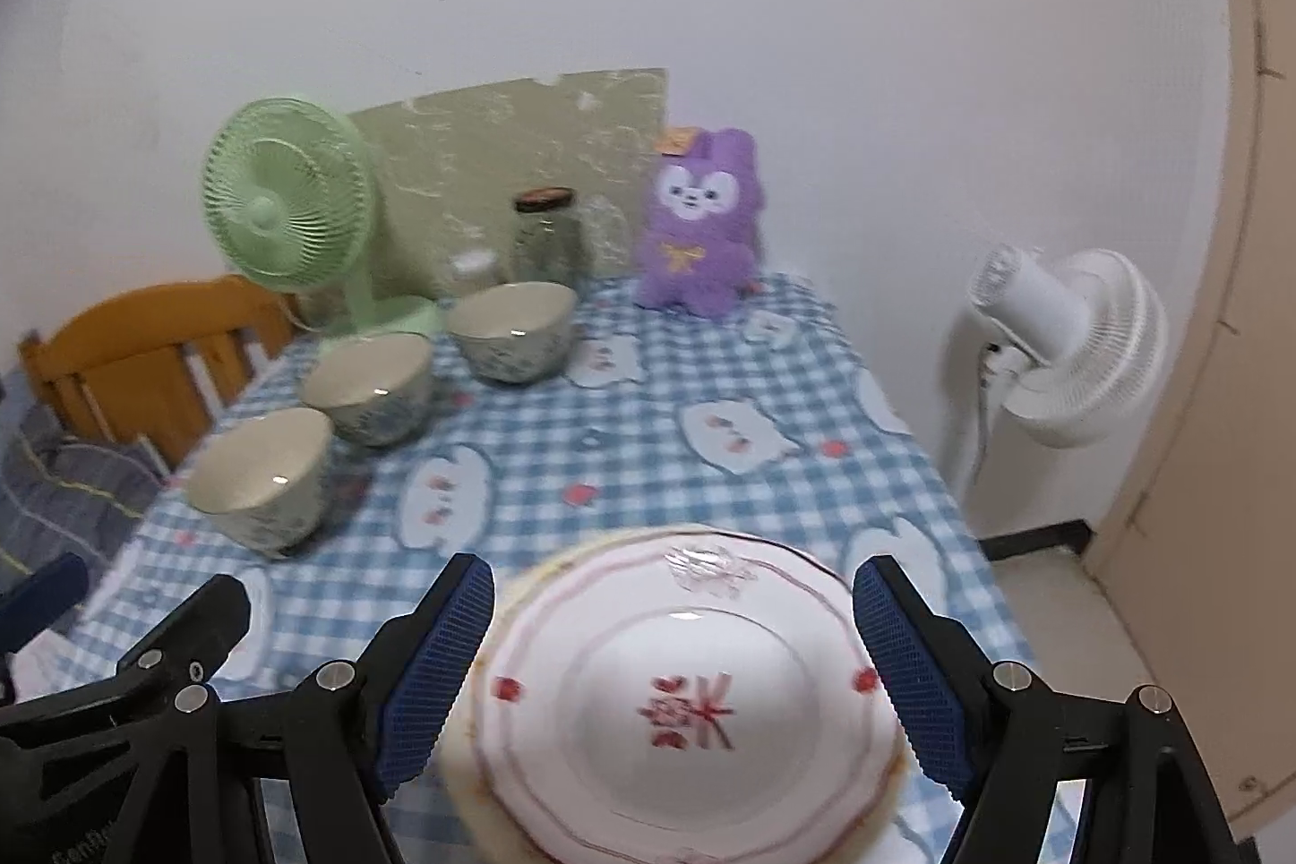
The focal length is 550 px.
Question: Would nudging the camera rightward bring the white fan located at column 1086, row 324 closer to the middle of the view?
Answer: yes

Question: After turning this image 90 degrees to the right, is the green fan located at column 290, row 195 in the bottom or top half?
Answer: top

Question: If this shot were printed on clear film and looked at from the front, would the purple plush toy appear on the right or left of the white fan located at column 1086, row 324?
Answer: left

